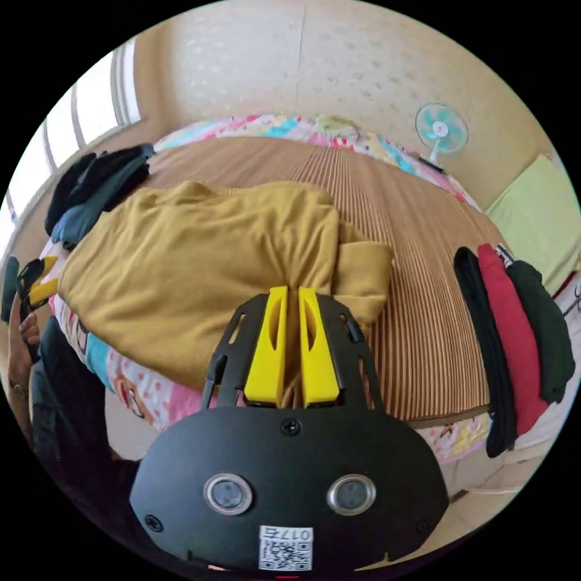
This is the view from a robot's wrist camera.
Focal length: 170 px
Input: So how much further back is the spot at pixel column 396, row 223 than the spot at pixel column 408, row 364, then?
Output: It's 13.8 centimetres deeper.
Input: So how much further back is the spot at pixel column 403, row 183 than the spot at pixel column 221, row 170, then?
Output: It's 6.3 centimetres deeper.
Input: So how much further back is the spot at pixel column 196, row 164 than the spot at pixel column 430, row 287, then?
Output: It's 18.8 centimetres deeper.
